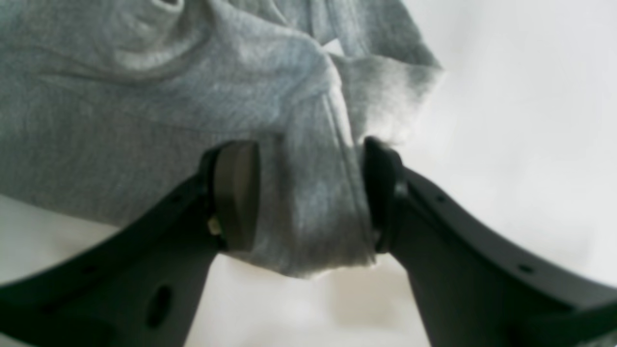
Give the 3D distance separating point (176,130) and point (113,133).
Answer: I'd say 2.9 cm.
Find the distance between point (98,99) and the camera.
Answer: Looks like 11.7 cm.
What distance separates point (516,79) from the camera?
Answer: Depth: 12.7 cm.
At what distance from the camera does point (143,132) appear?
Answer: 11.9 cm or so.
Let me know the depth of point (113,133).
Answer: Maybe 11.9 cm.
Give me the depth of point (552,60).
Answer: Maybe 12.3 cm.
